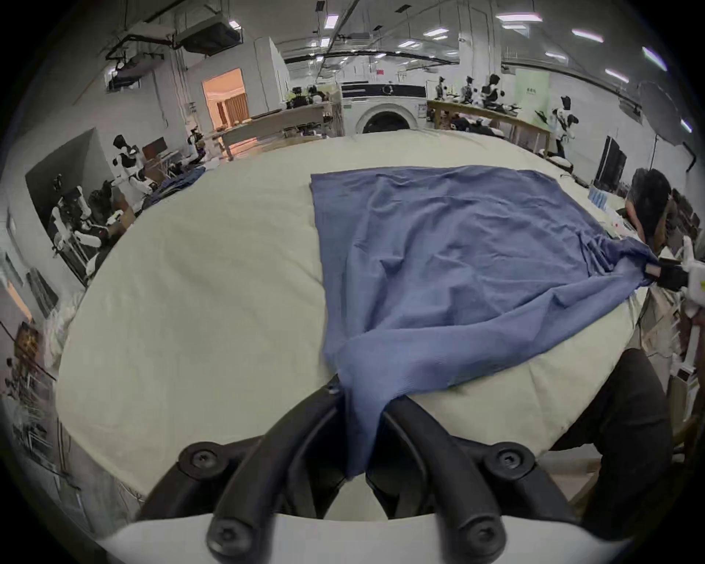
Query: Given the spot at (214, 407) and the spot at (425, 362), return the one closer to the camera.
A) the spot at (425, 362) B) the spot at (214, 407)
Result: A)
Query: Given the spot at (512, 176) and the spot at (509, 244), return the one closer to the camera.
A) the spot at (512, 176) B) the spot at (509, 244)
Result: B)
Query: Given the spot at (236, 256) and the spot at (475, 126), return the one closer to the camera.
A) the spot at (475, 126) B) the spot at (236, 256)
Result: B)
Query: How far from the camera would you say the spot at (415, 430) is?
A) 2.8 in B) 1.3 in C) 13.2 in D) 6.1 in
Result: A)
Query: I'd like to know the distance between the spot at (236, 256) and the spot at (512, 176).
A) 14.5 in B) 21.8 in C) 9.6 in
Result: B)
